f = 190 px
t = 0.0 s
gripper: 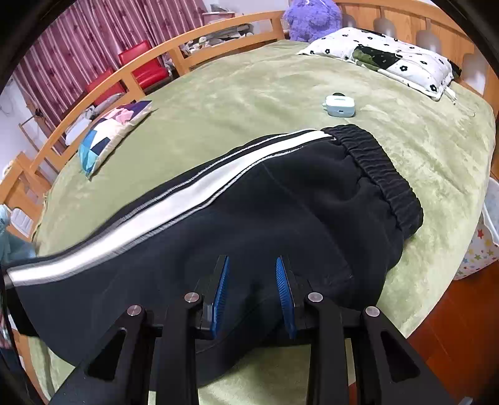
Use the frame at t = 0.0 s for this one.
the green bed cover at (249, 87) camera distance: 47.4 cm
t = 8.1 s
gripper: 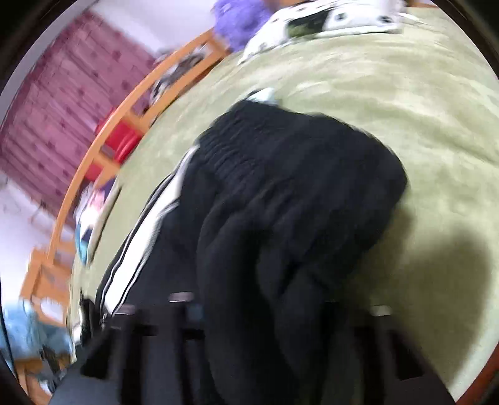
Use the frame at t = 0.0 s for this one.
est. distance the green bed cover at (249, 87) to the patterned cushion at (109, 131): 49.6 cm
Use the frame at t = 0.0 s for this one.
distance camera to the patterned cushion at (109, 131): 48.4 cm
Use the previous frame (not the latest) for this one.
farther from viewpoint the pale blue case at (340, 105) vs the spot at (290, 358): the pale blue case at (340, 105)
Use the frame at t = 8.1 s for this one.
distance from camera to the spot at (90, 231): 50.3 cm
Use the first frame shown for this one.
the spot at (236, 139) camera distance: 33.4 cm
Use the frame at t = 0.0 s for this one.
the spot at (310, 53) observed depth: 62.3 cm
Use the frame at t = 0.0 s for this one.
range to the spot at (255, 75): 53.7 cm
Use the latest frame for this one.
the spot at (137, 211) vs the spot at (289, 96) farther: the spot at (137, 211)
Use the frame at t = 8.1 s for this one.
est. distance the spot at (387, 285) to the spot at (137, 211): 37.8 cm
